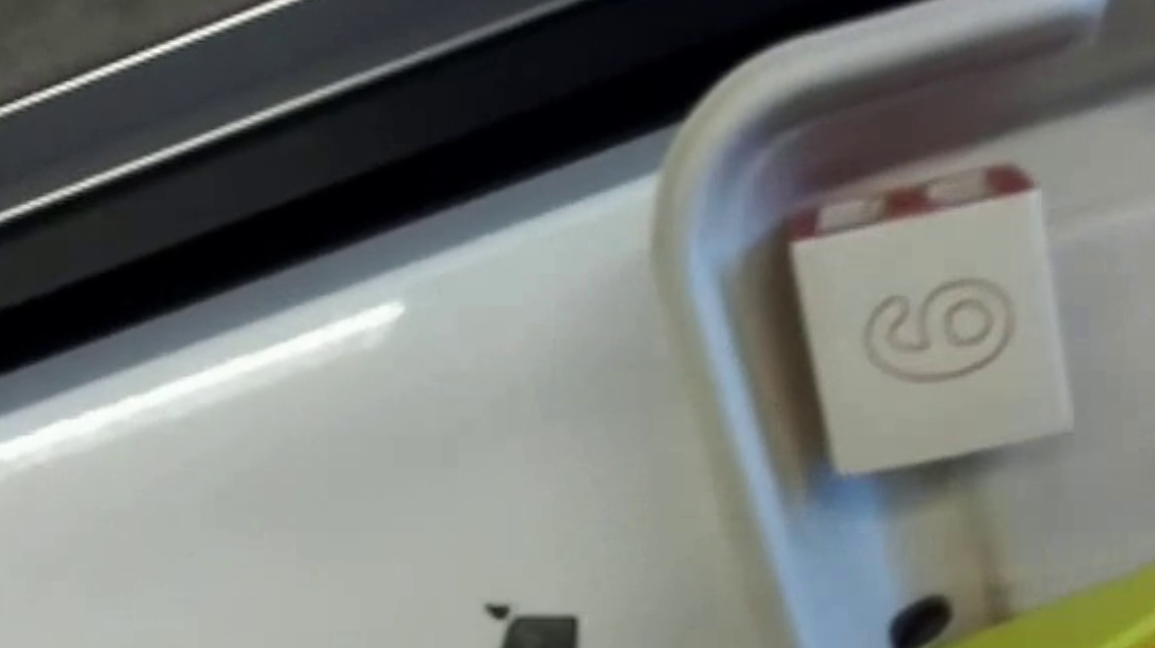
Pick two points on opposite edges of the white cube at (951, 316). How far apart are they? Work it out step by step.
Real size ≈ 3.2 cm
Endpoints: (807, 346), (1055, 295)
Apparent size = sqrt((1055 - 807)^2 + (346 - 295)^2) = 253 px
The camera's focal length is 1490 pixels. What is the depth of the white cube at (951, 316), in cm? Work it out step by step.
Distance = focal length * real size / apparent size = 1490 * 3.2 / 253 = 18.8 cm
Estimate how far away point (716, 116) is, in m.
0.169
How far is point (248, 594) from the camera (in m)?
0.241
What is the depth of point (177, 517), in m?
0.236
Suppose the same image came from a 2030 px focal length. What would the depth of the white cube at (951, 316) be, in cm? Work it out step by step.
Distance = focal length * real size / apparent size = 2030 * 3.2 / 253 = 25.7 cm
